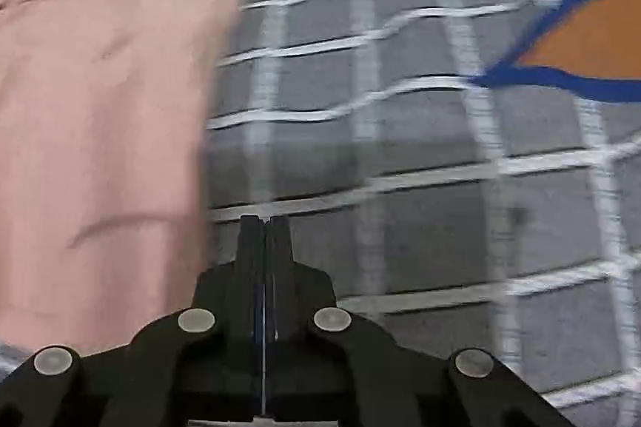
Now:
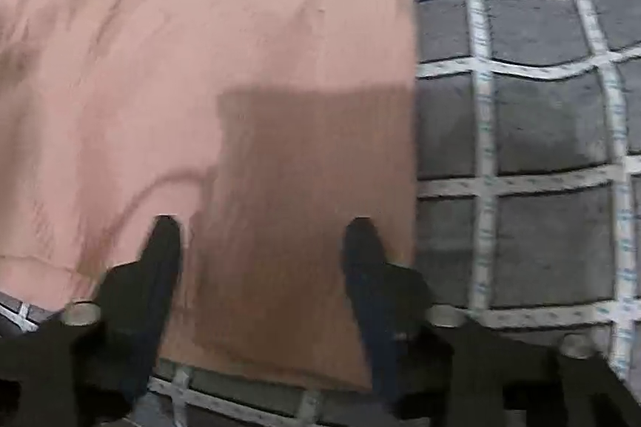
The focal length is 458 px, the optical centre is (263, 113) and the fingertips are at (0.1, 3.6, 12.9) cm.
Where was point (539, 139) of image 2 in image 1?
[303, 170]
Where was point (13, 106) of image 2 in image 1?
out of view
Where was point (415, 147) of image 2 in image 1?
[206, 184]
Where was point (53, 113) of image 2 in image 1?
out of view
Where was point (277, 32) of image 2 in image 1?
[110, 103]
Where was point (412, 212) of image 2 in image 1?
[204, 234]
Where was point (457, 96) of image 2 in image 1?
[234, 142]
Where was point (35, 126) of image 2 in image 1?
out of view
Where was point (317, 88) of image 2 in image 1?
[134, 145]
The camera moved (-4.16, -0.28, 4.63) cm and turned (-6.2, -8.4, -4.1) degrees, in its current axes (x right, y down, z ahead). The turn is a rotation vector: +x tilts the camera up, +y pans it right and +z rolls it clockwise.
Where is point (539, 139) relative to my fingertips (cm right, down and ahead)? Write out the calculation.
In image 1: (303, 170)
Lens distortion: too large to triangulate
Depth ~ 11.1 cm
Right of the camera ~ 7.7 cm
Down from the camera ~ 0.7 cm
From the fingertips = (right, down, depth) - fingertips = (7.7, 0.7, 11.1) - (0.1, 3.6, 12.9) = (7.6, -2.9, -1.8) cm
Would the fingertips close on that exact spot? no
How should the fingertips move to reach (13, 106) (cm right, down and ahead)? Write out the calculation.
In image 1: out of view, so can't triangulate
Depth ~ 21.5 cm
Right of the camera ~ -13.1 cm
Down from the camera ~ -0.4 cm
From the fingertips = (right, down, depth) - fingertips = (-13.1, -0.4, 21.5) - (0.1, 3.6, 12.9) = (-13.2, -4.0, 8.6) cm
Would the fingertips close on that exact spot? no
